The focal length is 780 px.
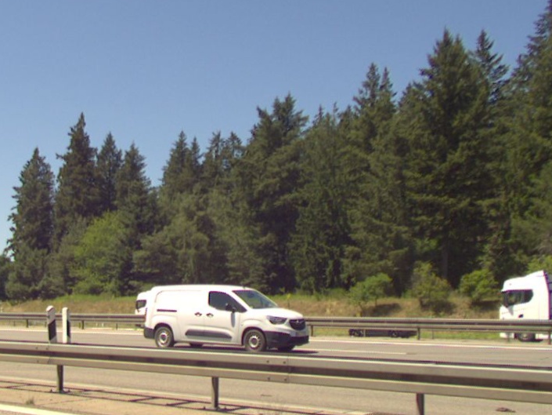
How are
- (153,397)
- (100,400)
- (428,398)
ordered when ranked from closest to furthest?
(428,398) < (100,400) < (153,397)

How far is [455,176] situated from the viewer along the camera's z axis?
8493 cm

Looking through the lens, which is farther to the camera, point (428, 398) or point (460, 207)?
point (460, 207)

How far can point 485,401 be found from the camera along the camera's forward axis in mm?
8188

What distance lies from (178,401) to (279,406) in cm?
160

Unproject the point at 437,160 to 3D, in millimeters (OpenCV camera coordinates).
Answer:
(15648, -4371, 86734)

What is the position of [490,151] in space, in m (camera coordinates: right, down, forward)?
(20.28, -5.02, 85.31)

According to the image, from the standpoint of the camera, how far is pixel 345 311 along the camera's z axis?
7500cm

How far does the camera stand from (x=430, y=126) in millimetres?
86066

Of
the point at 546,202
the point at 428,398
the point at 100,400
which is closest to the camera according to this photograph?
the point at 428,398

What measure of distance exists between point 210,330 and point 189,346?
0.83 metres

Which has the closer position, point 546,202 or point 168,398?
point 168,398

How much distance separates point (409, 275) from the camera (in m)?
85.1

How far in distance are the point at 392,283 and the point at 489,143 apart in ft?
53.4

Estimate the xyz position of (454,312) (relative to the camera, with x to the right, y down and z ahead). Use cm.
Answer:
(1388, 843, 6796)

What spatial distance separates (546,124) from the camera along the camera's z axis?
86.2 m

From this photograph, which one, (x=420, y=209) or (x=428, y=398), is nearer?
(x=428, y=398)

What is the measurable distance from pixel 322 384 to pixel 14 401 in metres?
5.24

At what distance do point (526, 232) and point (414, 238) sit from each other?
9.91 meters

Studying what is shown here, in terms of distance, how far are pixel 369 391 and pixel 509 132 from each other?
81.3m

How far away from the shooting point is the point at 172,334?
21860 millimetres

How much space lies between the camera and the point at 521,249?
3169 inches

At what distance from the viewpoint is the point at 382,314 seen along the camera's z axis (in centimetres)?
7147
